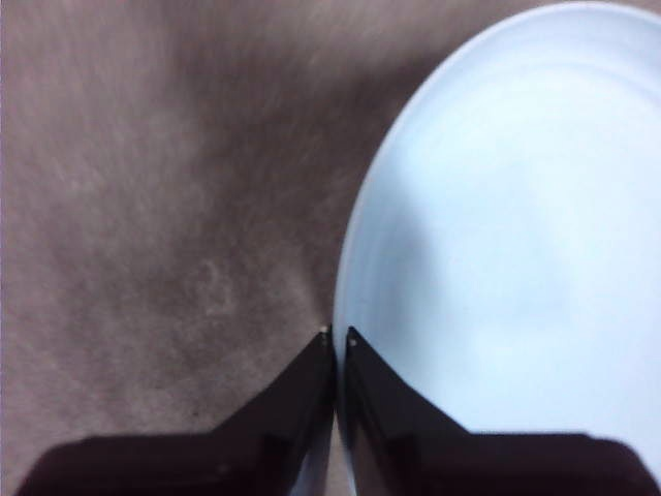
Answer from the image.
In the actual world, the spot at pixel 505,173 is how far from the spot at pixel 434,377, in centimeters? No need to be exact. Spell it out.
Answer: Eight centimetres
Find the distance between the spot at pixel 91,180 and the camera. Use centimeters. No need to be exact. Spell it out.
Answer: Twenty centimetres
camera distance: the spot at pixel 434,377 less than the spot at pixel 49,171? True or false?
Answer: True
If I'm looking through this camera, how far away is the spot at pixel 97,80, in centimeters? No need to be exact. Spell it out.
Answer: Twenty-one centimetres
Of the spot at pixel 67,39 and the spot at pixel 525,425, which sits deeper in the scene?
Answer: The spot at pixel 67,39
